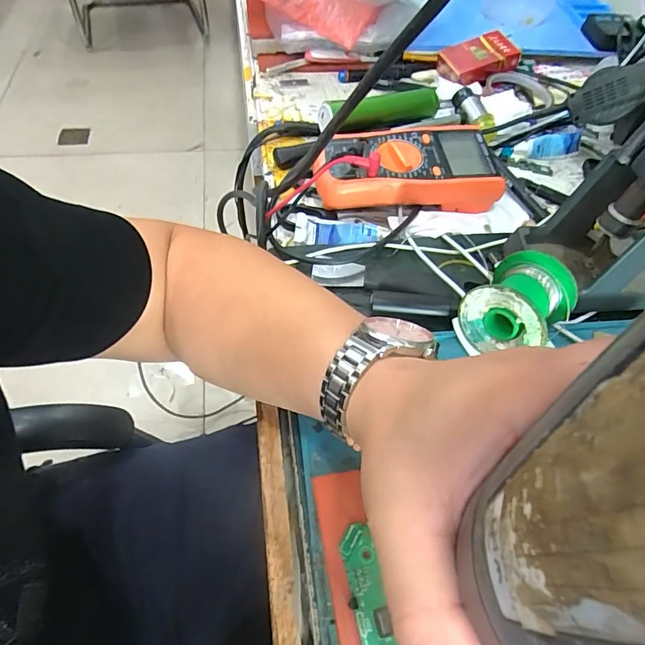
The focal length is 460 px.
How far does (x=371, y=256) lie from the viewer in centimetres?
42.0

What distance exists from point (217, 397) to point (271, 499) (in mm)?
911

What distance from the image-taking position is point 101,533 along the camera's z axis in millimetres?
404

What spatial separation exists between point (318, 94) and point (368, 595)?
581mm

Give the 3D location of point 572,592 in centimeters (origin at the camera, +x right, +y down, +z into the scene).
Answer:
(4.0, 4.3, 7.3)

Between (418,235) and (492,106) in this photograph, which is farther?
(492,106)

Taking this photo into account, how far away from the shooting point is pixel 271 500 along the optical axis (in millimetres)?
318

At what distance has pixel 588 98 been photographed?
484mm

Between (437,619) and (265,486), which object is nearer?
(437,619)

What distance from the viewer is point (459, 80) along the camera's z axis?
595 millimetres

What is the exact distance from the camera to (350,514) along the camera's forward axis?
276 mm

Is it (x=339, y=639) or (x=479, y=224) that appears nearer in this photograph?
(x=339, y=639)

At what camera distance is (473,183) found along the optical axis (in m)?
0.445

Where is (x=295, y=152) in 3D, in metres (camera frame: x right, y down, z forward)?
(-0.029, -0.180, 0.489)

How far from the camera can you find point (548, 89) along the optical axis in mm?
620

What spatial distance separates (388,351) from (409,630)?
11.4 cm

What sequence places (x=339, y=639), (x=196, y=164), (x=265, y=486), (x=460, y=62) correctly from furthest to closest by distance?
(x=196, y=164) > (x=460, y=62) > (x=265, y=486) > (x=339, y=639)

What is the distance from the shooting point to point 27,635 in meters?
0.249

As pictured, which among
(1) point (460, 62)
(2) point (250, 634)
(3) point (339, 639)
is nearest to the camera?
(3) point (339, 639)

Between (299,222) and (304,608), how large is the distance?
312mm

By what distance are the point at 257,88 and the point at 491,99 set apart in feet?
0.989

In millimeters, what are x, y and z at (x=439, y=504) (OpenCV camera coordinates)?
(37, 57, 145)

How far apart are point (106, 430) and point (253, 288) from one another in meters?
0.283
